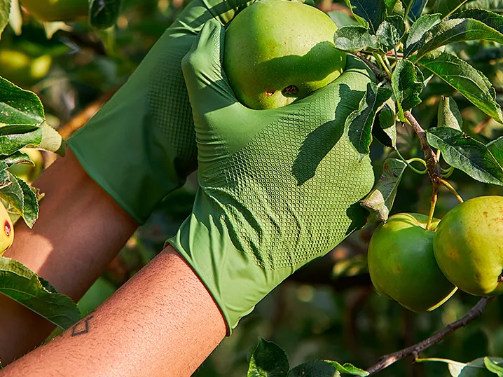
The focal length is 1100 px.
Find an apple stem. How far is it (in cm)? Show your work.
Pixel: (432, 206)
Opposite edges: (428, 229), (436, 183)
Apparent size = √((436 − 428)² + (229 − 183)²) = 47 px
Actual size ≈ 3.0 cm
Depth = focal length × actual size / apparent size = 1100 × 3.0 / 47 = 70.2 cm
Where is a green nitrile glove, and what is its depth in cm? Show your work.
Pixel: (267, 180)
Opposite edges: (221, 26), (232, 327)
Apparent size = √((232 − 221)² + (327 − 26)²) = 301 px
Actual size ≈ 19.4 cm
Depth = focal length × actual size / apparent size = 1100 × 19.4 / 301 = 70.9 cm
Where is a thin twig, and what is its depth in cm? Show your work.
Pixel: (425, 148)
Opposite edges: (408, 111), (438, 181)
Apparent size = √((438 − 408)² + (181 − 111)²) = 76 px
Actual size ≈ 4.9 cm
Depth = focal length × actual size / apparent size = 1100 × 4.9 / 76 = 70.9 cm
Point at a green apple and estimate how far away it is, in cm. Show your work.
Pixel: (279, 53)
Opposite edges: (225, 70), (333, 35)
Apparent size = √((333 − 225)² + (70 − 35)²) = 114 px
Actual size ≈ 7.3 cm
Depth = focal length × actual size / apparent size = 1100 × 7.3 / 114 = 70.4 cm
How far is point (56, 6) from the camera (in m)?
0.848
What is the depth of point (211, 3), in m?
0.766
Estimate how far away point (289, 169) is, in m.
0.705
